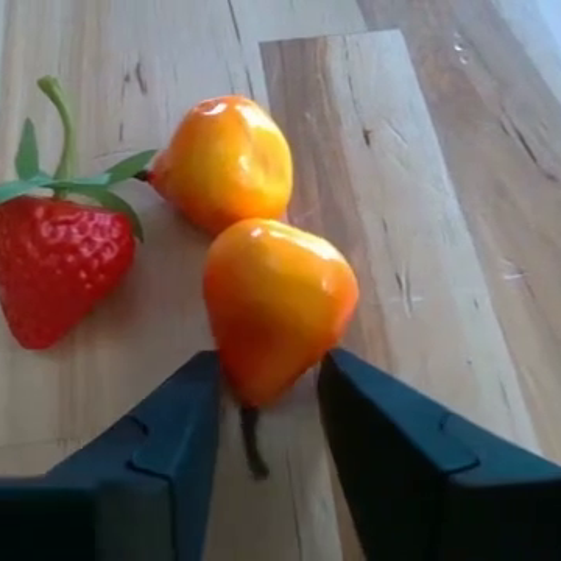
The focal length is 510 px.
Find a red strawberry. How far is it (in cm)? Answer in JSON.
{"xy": [58, 242], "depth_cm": 9.8}
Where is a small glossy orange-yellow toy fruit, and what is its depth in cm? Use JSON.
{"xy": [222, 170], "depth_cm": 10.0}
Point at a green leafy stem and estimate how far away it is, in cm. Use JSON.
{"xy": [89, 187], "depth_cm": 10.6}
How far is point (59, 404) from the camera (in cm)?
10.0
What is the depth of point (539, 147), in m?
0.12
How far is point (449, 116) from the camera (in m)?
0.13
